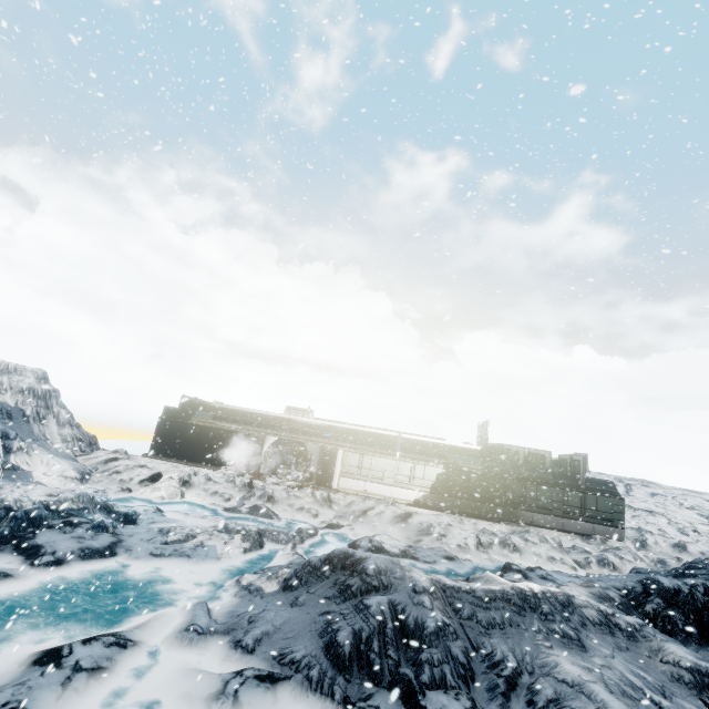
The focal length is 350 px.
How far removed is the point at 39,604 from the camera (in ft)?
26.5

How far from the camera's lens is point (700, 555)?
21766mm

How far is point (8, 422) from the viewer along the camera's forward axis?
1969 cm

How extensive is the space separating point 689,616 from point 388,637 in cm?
1027

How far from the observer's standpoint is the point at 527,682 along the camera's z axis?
22.1 feet

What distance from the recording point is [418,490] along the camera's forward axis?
77.7 feet

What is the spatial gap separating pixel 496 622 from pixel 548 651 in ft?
3.49

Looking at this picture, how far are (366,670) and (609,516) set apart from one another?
885 inches

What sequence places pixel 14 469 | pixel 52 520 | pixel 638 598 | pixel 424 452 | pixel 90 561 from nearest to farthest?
pixel 90 561 → pixel 52 520 → pixel 638 598 → pixel 14 469 → pixel 424 452

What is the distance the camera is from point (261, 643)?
734 centimetres

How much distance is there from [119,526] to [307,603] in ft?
27.6

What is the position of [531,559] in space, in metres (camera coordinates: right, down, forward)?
(8.82, 10.25, 17.69)

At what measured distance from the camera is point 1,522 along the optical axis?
33.7ft

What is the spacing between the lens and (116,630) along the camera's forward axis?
7281 millimetres

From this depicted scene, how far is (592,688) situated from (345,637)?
4.61 meters

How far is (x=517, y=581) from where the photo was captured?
14047 millimetres

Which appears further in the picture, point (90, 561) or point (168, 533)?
point (168, 533)

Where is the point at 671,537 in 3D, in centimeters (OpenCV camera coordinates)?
(2251, 1300, 2514)

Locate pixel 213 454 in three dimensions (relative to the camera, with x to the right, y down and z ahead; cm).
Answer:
(-1025, 727, 2572)

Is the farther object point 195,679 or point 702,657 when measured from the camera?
point 702,657

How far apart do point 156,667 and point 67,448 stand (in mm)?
20511

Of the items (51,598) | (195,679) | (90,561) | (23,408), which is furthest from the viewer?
(23,408)

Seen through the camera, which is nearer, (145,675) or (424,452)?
(145,675)
